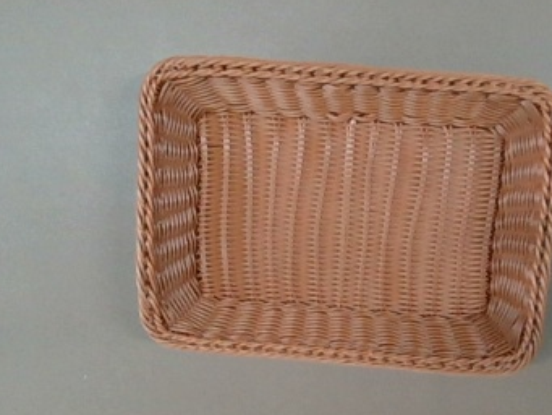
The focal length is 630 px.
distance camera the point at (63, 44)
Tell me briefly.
From where the picture was taken, the point at (63, 44) is about 614 mm away.
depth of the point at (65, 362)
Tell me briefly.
The distance between the lens and the point at (65, 362) is 632 mm.
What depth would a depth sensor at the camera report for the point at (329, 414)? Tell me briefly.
The range from the camera to the point at (329, 414) is 594 mm.
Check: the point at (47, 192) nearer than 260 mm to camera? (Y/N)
N.
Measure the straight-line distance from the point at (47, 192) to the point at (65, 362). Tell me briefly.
The real-world distance between the point at (47, 192) and the point at (65, 362) is approximately 167 mm.
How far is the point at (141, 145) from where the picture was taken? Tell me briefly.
The estimated depth of the point at (141, 145) from the camera is 546 mm.
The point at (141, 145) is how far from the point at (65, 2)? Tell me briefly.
Between the point at (65, 2) and the point at (141, 145), the distance is 168 mm.
